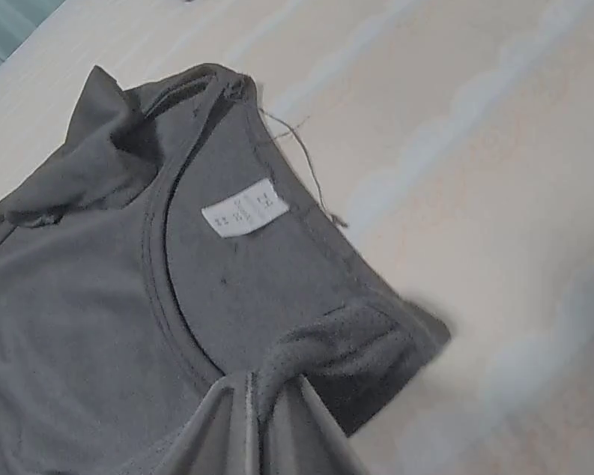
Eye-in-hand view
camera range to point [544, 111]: 0.123 m.
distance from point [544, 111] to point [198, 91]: 0.183 m.
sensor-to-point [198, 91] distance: 0.219 m.
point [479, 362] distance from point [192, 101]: 0.202 m.
